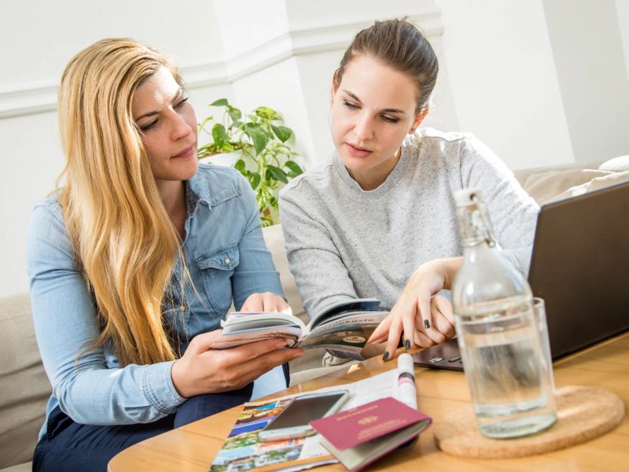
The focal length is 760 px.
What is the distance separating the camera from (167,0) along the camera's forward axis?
321cm

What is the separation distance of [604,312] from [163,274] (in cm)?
87

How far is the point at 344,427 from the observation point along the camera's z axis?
28.7 inches

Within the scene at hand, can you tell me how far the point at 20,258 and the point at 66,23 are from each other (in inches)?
37.1

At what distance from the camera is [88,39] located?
10.0 ft

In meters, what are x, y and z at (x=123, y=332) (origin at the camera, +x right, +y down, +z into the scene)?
(-0.36, 0.18, 1.44)

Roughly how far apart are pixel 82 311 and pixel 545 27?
5.82 feet

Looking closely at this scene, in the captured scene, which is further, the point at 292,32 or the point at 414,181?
the point at 292,32

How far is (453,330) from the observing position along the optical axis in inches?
47.2

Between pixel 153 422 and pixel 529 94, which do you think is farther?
pixel 529 94

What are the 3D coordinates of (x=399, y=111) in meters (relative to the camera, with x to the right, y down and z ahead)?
(0.18, -0.27, 1.64)

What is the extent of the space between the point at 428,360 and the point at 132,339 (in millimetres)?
655

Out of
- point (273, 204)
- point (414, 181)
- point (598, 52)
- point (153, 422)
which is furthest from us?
point (273, 204)

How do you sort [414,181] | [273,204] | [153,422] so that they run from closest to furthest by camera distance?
[153,422], [414,181], [273,204]

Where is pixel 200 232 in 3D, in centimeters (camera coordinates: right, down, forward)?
(-24, -1, 163)

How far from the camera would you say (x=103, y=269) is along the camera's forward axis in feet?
4.71

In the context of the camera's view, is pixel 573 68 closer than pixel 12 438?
No

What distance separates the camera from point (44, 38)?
295 centimetres

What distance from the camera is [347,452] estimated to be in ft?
2.32

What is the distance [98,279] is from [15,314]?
0.56m

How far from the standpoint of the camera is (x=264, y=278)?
1.69 metres

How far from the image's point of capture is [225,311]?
166 cm

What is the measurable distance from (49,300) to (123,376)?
22 centimetres
